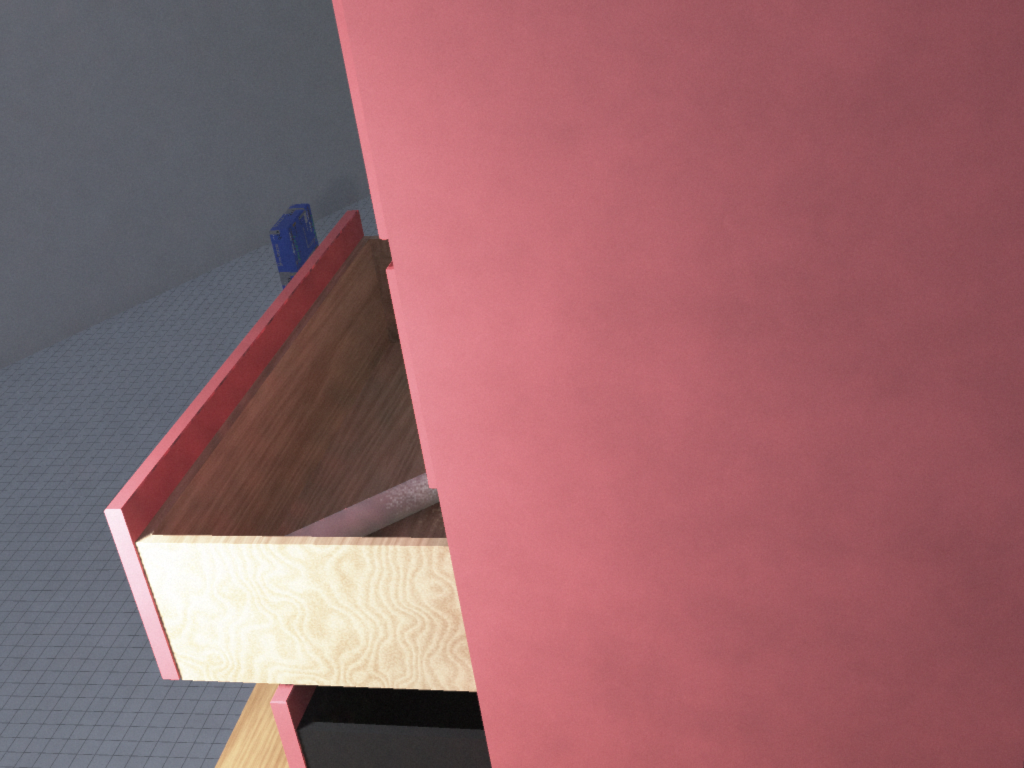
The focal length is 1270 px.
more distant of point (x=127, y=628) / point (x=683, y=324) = point (x=127, y=628)
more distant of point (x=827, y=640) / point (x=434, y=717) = point (x=434, y=717)
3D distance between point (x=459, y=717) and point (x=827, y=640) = 0.387 meters
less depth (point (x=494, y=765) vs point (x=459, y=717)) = point (x=494, y=765)
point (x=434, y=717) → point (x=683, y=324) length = 0.501 meters
